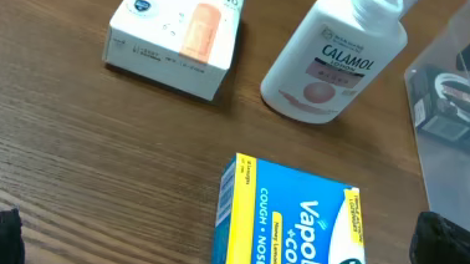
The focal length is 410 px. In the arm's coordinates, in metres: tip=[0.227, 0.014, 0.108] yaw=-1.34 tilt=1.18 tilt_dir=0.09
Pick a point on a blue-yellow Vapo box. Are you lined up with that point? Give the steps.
Blue-yellow Vapo box: at (289, 249)
Spot straight below the gripper: below the image
Offset right in the image ≈ 0.071 m
Offset up in the image ≈ 0.034 m
Image right, in the arm's axes = (cos(yaw), sin(yaw)) = (cos(-1.34), sin(-1.34)) = (0.229, -0.973)
Image up, in the arm's axes = (-sin(yaw), cos(yaw)) = (0.973, 0.229)
Move = offset right * image right + offset up * image up = 0.071 * (0.229, -0.973) + 0.034 * (0.973, 0.229) = (0.049, -0.061) m
Target = tip + move = (0.227, 0.014) + (0.049, -0.061) = (0.276, -0.047) m
Length of the move = sqrt(0.049^2 + (-0.061)^2) = 0.078 m
Lined up (within 0.02 m)? 0.078 >= 0.02, so no
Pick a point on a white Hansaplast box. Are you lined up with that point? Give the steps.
White Hansaplast box: at (173, 26)
Spot straight below the gripper: below the image
Offset right in the image ≈ -0.002 m
Offset up in the image ≈ 0.165 m
Image right, in the arm's axes = (cos(yaw), sin(yaw)) = (cos(-1.34), sin(-1.34)) = (0.229, -0.973)
Image up, in the arm's axes = (-sin(yaw), cos(yaw)) = (0.973, 0.229)
Move = offset right * image right + offset up * image up = -0.002 * (0.229, -0.973) + 0.165 * (0.973, 0.229) = (0.160, 0.040) m
Target = tip + move = (0.227, 0.014) + (0.160, 0.040) = (0.387, 0.054) m
Length of the move = sqrt(0.160^2 + 0.040^2) = 0.165 m
Lined up (within 0.02 m)? 0.165 >= 0.02, so no
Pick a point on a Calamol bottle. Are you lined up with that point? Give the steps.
Calamol bottle: at (347, 40)
Spot straight below the gripper: below the image
Offset right in the image ≈ 0.094 m
Offset up in the image ≈ 0.141 m
Image right, in the arm's axes = (cos(yaw), sin(yaw)) = (cos(-1.34), sin(-1.34)) = (0.229, -0.973)
Image up, in the arm's axes = (-sin(yaw), cos(yaw)) = (0.973, 0.229)
Move = offset right * image right + offset up * image up = 0.094 * (0.229, -0.973) + 0.141 * (0.973, 0.229) = (0.159, -0.059) m
Target = tip + move = (0.227, 0.014) + (0.159, -0.059) = (0.386, -0.045) m
Length of the move = sqrt(0.159^2 + (-0.059)^2) = 0.170 m
Lined up (within 0.02 m)? 0.170 >= 0.02, so no
